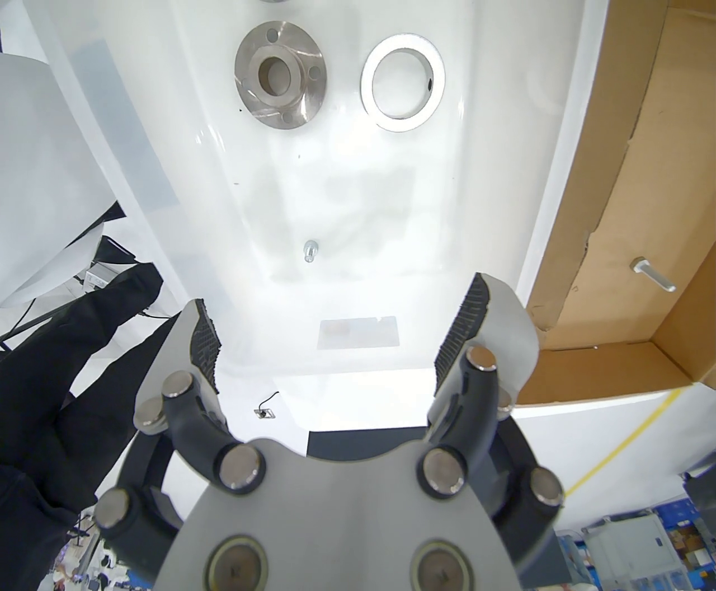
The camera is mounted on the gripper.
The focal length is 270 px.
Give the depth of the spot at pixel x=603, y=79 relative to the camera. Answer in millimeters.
125 mm.
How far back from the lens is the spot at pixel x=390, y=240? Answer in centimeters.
23.1 cm.
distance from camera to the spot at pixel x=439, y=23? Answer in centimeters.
14.3 cm.
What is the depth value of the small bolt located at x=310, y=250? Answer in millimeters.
225 mm.
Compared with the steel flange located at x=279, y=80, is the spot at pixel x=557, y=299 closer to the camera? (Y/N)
N.
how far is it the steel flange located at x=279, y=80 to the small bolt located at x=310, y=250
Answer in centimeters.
11.6 cm.
